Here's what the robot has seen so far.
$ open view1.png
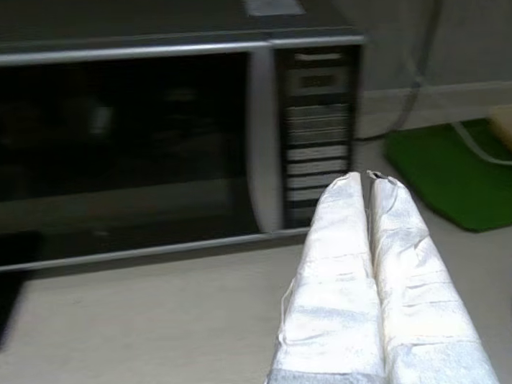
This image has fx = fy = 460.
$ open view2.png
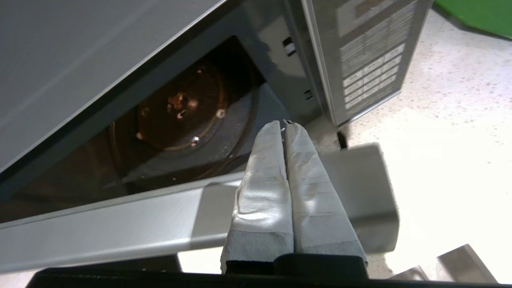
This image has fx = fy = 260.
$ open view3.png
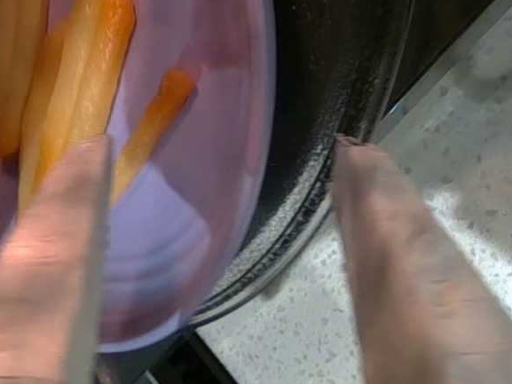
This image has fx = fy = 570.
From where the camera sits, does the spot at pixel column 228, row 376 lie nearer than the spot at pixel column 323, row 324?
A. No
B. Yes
A
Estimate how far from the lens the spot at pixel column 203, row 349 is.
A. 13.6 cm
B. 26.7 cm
B
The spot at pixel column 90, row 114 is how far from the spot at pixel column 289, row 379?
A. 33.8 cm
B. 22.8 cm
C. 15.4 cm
C
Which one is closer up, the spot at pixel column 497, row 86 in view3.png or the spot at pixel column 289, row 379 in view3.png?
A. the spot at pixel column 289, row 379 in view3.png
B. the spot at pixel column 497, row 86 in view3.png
B
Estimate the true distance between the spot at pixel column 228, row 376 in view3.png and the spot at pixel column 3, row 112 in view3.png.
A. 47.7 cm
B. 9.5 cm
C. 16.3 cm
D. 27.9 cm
C
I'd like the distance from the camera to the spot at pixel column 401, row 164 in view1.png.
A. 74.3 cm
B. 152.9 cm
A
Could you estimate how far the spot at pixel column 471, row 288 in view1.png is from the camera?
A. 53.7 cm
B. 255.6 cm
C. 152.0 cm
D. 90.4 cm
A
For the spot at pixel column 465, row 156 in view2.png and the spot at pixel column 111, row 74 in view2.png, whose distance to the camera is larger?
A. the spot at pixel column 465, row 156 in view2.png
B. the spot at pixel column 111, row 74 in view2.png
A
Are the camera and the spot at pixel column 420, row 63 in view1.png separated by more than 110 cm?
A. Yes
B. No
B
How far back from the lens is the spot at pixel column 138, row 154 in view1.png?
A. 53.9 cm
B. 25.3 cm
A
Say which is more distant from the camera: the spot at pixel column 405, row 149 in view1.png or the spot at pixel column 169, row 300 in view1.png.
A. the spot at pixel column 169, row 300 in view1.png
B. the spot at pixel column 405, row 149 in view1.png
B
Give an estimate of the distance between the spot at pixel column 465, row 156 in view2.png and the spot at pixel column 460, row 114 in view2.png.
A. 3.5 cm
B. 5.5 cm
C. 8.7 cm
B
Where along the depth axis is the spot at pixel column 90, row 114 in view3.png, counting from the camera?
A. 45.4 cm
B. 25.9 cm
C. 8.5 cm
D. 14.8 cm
D
